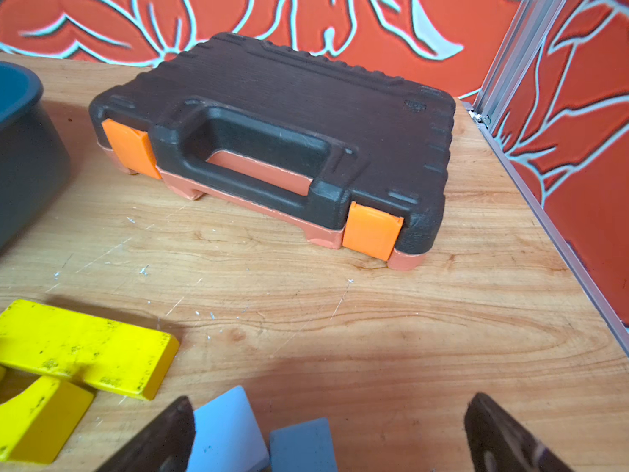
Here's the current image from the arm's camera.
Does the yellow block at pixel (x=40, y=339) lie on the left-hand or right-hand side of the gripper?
left
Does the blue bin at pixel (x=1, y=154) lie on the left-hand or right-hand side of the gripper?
left
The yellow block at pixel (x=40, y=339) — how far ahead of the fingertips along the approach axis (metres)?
0.049
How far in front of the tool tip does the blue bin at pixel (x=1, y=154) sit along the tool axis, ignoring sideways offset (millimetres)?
104
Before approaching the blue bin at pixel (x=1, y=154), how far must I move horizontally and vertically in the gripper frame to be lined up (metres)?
left 0.192, up 0.060
